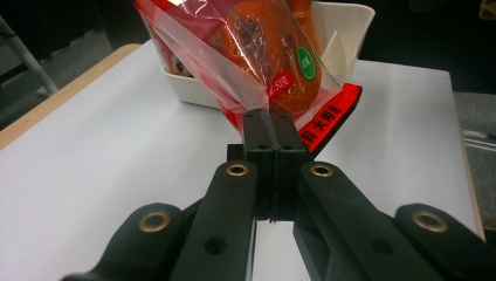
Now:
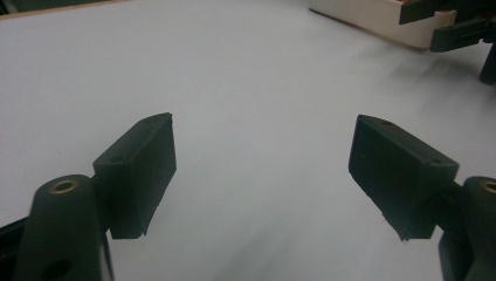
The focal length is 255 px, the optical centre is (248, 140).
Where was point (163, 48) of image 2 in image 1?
out of view
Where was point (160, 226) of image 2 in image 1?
out of view
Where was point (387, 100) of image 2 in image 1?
out of view
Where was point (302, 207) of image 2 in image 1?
out of view
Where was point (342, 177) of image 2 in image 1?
out of view
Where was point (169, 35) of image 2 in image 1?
out of view
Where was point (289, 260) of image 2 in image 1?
out of view
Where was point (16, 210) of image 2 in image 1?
out of view
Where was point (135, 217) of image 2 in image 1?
on the gripper
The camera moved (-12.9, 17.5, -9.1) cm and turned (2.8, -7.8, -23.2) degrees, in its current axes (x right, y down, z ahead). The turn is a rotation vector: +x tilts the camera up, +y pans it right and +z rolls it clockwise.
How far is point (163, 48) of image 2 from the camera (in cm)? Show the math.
Match in image 1: out of view, so can't triangulate
Depth by eye ≈ 29.7 cm
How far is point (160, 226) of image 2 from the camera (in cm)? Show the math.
Match in image 1: out of view, so can't triangulate
Depth by eye ≈ 14.2 cm
